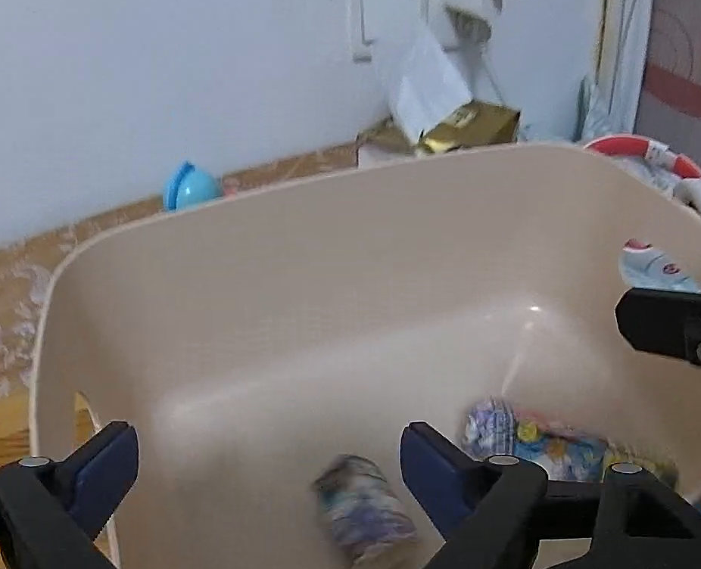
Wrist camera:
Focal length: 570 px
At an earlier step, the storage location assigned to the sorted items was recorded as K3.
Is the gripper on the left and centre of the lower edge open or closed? The gripper is open.
Would you say the spot at (106, 377) sits under 20 cm away from the camera? no
Calculate the distance from the spot located at (363, 514) to the beige plastic basket located at (241, 225). Tell me briefly. Straight line: 14.8 cm.
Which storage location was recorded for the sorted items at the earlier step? The recorded storage location was K3.
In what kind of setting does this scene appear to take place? An indoor room
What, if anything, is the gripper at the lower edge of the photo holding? The gripper does not appear to be holding anything.
